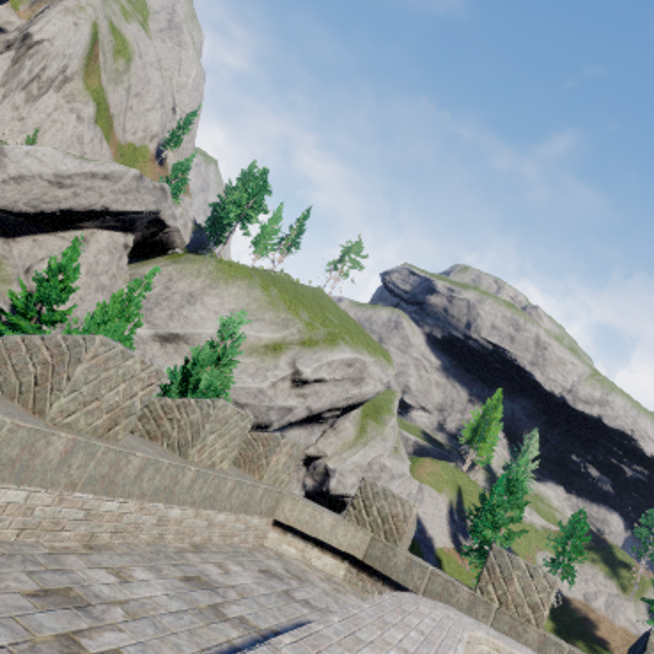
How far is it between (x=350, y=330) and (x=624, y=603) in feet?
171

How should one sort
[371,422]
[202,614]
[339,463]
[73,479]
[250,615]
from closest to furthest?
[73,479] → [202,614] → [250,615] → [339,463] → [371,422]

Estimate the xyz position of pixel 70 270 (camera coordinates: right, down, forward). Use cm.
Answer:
(-1658, -382, 3653)

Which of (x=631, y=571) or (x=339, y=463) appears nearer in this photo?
(x=339, y=463)

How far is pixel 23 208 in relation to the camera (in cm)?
3976

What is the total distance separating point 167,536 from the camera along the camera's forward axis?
8.27 metres

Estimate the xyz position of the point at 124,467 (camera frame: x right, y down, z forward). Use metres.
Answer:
(-2.32, 1.56, 6.76)

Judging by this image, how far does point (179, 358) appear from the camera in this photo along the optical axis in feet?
146

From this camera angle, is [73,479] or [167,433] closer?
[73,479]

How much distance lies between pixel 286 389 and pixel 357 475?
16413 millimetres

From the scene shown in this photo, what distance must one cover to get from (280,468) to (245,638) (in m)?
5.38

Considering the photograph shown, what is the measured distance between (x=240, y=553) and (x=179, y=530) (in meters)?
1.74

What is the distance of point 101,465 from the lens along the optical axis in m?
6.38

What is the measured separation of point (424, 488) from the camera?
70228 millimetres

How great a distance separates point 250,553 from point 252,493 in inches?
40.4

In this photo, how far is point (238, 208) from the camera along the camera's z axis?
6287cm

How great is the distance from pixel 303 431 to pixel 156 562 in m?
47.0

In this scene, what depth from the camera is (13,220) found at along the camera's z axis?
4036 centimetres

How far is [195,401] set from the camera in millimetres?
8816

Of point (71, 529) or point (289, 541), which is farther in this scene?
point (289, 541)

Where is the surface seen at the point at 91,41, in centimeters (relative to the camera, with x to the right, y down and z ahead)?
(-2658, -3228, 6084)

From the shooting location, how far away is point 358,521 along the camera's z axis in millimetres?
13042

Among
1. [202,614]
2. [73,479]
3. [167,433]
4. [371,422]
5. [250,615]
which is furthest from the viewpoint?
[371,422]
